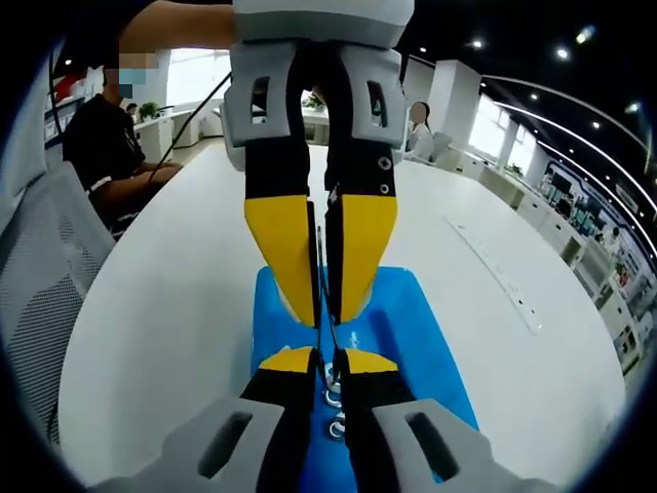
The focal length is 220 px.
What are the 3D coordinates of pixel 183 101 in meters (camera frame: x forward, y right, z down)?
(2.831, -2.971, -3.047)

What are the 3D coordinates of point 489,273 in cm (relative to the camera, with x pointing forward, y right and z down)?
(28.5, 26.0, 3.6)

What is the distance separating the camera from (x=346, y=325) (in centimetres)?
18.4

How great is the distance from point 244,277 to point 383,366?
16.7 centimetres

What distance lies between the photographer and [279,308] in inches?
6.74

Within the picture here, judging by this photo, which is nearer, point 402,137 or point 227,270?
point 402,137

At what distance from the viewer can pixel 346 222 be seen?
7.3cm

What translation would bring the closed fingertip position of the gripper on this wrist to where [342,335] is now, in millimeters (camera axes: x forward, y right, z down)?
(50, 6, 9)

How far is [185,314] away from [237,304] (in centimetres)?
5.2

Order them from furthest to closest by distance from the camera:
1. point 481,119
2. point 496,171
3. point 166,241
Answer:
point 481,119
point 496,171
point 166,241

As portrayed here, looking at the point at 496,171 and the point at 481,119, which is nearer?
the point at 496,171

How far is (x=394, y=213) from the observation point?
0.075 m

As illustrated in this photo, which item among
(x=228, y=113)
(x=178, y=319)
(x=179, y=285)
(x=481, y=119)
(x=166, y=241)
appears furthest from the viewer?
(x=481, y=119)

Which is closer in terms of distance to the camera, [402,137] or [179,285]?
[402,137]

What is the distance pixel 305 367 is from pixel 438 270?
0.244 metres

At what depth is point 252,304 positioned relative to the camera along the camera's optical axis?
0.185m

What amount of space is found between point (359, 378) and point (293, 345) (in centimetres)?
9.6

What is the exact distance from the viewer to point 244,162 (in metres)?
0.071

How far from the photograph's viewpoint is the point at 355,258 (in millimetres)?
75

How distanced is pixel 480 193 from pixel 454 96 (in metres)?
3.640

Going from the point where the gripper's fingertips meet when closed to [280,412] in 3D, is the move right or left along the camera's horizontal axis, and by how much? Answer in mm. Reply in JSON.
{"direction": "left", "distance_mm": 19}

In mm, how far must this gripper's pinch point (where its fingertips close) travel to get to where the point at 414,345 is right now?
67

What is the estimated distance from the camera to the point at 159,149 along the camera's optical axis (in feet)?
7.122

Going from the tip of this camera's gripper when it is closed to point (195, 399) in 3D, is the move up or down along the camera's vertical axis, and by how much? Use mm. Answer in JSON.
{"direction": "down", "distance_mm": 45}

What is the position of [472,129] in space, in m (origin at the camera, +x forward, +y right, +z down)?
(3.263, 2.960, -2.527)

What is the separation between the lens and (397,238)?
311 mm

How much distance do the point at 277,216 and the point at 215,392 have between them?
0.460 feet
